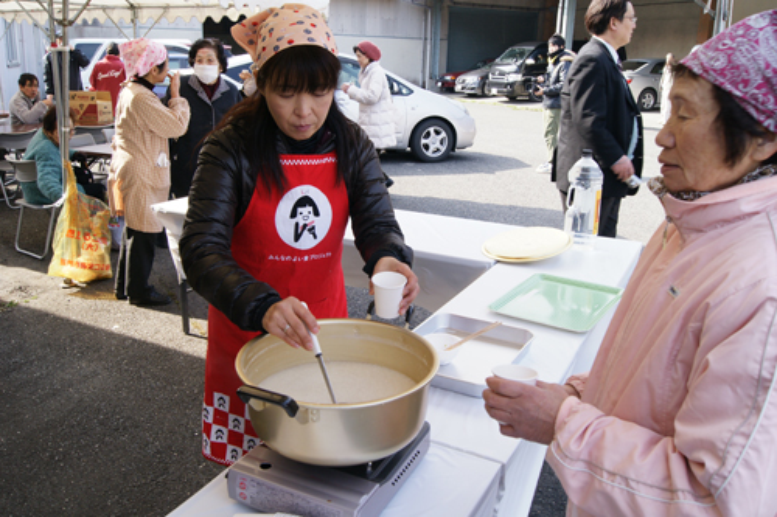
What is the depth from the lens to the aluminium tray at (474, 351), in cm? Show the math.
Opposite edges: (413, 330), (524, 354)
Physical size parallel to the image plane ~ 35.1 cm
Size in the image = sqrt((524 - 413)**2 + (354 - 330)**2) = 114 px
Focal length ~ 600 px
Distance from the camera = focal length * physical size / size in the image = 600 * 35.1 / 114 = 184.7 cm
